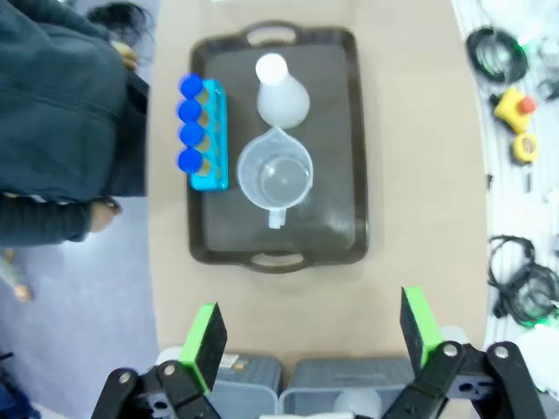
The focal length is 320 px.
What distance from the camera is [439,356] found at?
86mm

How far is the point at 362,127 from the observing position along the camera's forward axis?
478 millimetres

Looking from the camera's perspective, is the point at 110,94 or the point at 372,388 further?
the point at 110,94

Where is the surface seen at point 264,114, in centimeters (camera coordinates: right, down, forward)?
(-2.3, -14.5, 48.3)

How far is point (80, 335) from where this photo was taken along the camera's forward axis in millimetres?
1579

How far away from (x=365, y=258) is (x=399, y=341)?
160 mm

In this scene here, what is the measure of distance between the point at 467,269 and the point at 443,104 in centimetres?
28.7

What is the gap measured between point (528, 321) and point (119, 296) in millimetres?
1743

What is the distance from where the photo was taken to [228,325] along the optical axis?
1.751ft

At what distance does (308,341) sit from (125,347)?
1454 mm

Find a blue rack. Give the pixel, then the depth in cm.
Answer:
(212,138), 48.2 cm

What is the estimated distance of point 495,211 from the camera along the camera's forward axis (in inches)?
23.70

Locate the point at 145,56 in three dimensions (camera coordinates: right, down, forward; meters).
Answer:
(-0.723, -0.825, 1.515)

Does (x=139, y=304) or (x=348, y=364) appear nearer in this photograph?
(x=348, y=364)

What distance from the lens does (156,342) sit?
59.39 inches

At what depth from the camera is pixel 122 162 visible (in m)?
0.629

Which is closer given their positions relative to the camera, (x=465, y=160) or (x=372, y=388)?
(x=372, y=388)

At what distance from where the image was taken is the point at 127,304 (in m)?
1.538
